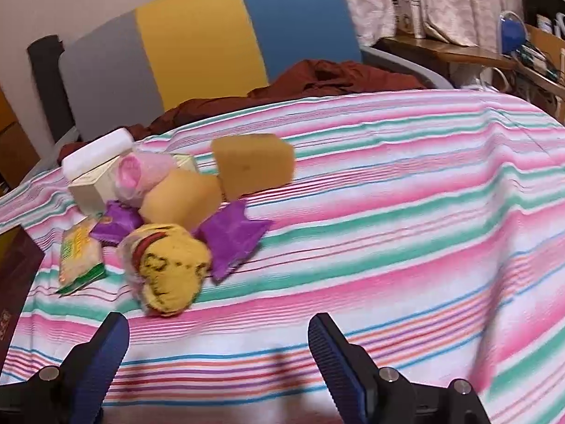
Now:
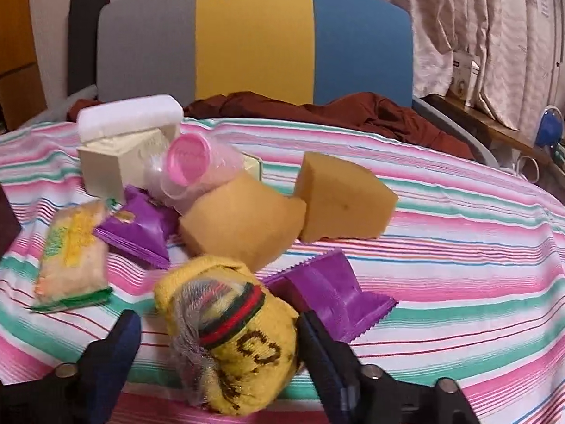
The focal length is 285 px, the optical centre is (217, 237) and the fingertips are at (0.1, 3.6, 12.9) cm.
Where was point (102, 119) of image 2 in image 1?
[77, 162]
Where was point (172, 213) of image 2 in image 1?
[136, 209]
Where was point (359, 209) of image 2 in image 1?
[258, 166]
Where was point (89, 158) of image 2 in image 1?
[76, 190]
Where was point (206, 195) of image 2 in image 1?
[150, 191]
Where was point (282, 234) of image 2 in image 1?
[203, 201]
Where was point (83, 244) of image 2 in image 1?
[84, 244]
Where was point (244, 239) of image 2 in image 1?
[175, 211]
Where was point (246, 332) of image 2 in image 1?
[145, 255]
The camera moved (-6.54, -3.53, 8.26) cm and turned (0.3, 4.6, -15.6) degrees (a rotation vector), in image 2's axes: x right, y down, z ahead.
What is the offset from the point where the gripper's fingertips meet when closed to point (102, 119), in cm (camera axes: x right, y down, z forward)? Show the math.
Match in image 1: (77, 162)
Lens distortion: too large to triangulate
Depth by eye ~ 22.1 cm
Right of the camera ~ -10.1 cm
Down from the camera ~ -10.4 cm
Offset = (right, down, depth) - fingertips = (-10.1, -10.4, 22.1) - (0.1, 3.6, 12.9) = (-10.2, -14.0, 9.2) cm
Between the fingers? no
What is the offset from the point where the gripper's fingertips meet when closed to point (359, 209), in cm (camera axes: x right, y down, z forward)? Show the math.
Match in image 1: (258, 166)
Lens distortion: too large to triangulate
Depth by eye ~ 18.7 cm
Right of the camera ~ 10.3 cm
Down from the camera ~ -2.0 cm
Offset = (right, down, depth) - fingertips = (10.3, -2.0, 18.7) - (0.1, 3.6, 12.9) = (10.2, -5.6, 5.8) cm
Between the fingers? no
